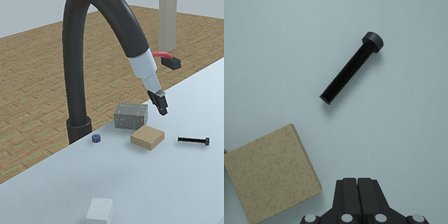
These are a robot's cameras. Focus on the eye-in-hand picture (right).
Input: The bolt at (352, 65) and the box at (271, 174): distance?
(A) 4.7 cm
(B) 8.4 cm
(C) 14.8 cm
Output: C
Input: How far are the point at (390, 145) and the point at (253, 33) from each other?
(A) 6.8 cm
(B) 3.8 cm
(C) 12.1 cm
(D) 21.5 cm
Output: D
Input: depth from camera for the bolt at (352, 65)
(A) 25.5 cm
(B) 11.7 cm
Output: A
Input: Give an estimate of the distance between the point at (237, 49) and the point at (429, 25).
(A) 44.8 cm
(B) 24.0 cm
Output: B
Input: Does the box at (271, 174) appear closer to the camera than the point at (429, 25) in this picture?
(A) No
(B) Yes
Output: B
